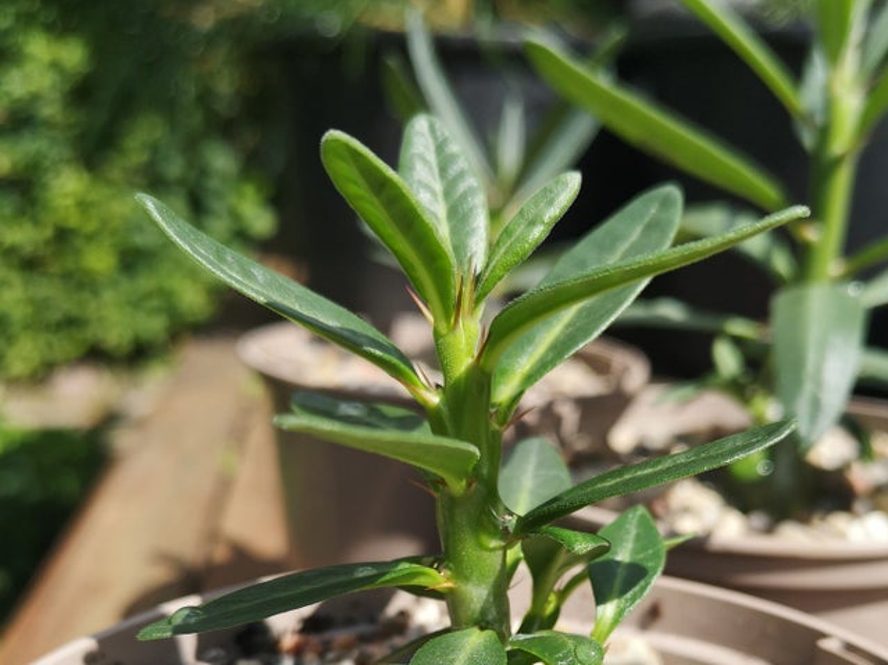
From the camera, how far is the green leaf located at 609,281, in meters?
0.218 meters
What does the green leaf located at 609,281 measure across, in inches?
0.4 inches
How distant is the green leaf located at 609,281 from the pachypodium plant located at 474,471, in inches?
1.4 inches
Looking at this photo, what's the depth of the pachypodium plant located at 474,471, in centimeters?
24.3 centimeters
